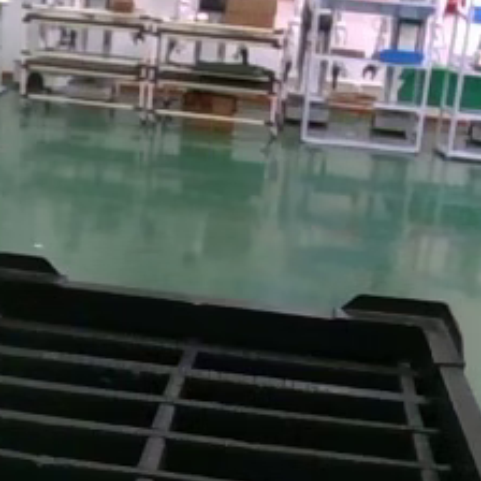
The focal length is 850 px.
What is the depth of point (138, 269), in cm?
326.0
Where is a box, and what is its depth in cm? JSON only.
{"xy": [254, 11], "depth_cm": 618.5}
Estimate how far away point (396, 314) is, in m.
0.555
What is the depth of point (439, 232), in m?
4.182
